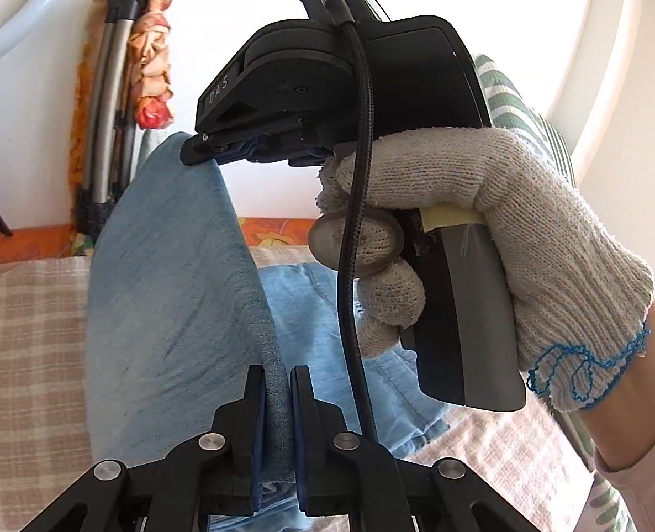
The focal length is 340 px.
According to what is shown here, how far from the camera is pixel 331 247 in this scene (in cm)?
12.9

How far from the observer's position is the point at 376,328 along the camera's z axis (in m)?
0.13

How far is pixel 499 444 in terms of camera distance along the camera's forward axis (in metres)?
0.36

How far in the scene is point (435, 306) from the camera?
116 millimetres

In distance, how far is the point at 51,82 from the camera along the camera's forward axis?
0.26 meters

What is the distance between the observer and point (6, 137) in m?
0.26

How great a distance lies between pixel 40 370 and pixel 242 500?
0.29 metres

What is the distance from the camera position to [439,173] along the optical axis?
9.7 cm

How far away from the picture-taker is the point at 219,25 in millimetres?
337

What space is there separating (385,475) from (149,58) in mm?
395

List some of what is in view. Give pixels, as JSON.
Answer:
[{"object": "striped pillow", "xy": [523, 114]}]

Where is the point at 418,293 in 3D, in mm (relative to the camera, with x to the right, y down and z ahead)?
(32, 9, 118)

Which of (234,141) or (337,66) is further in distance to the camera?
(234,141)

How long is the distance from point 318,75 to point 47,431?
1.003 ft

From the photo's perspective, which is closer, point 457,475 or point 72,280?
point 457,475

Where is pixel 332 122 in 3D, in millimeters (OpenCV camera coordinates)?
(3, -54, 119)

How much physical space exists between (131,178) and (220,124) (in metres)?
0.29

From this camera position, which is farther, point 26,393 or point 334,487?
point 26,393
